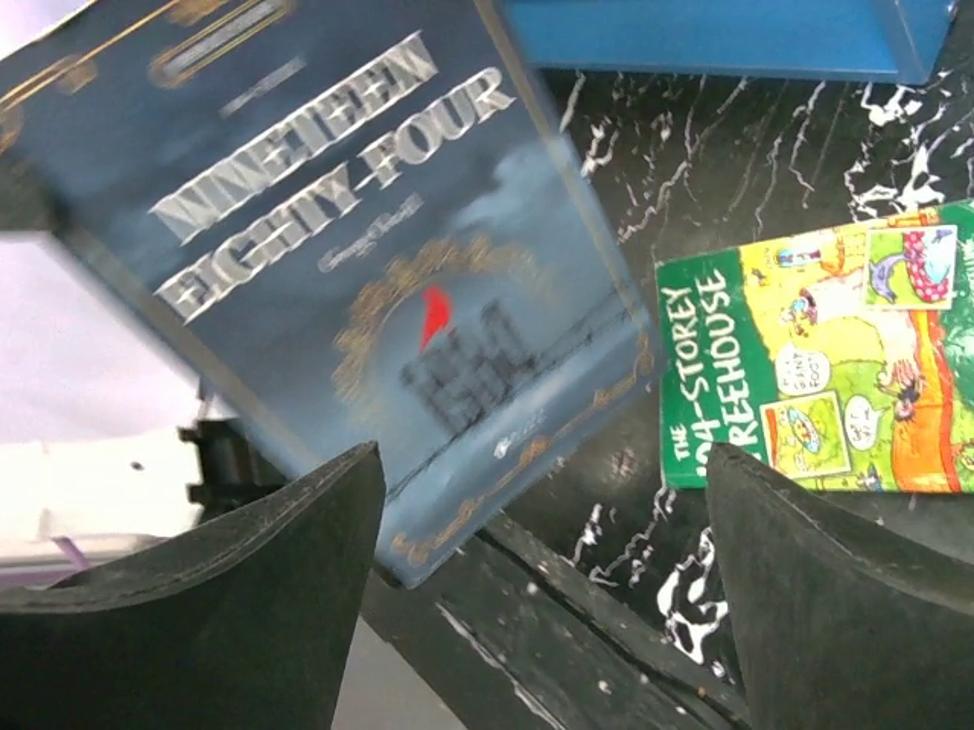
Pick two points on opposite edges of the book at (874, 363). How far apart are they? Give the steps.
True span: about 12.9 cm
Edges: (859, 223), (888, 490)
Span in pixels = sqrt((888 - 859)^2 + (490 - 223)^2) = 269 px
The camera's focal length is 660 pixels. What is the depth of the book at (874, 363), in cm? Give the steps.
Distance from the camera = focal length * true span / span in pixels = 660 * 12.9 / 269 = 31.7 cm
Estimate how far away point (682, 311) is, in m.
0.377
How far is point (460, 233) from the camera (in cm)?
22.3
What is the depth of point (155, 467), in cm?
43.3
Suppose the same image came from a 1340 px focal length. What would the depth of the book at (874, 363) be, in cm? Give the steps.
Distance from the camera = focal length * true span / span in pixels = 1340 * 12.9 / 269 = 64.3 cm
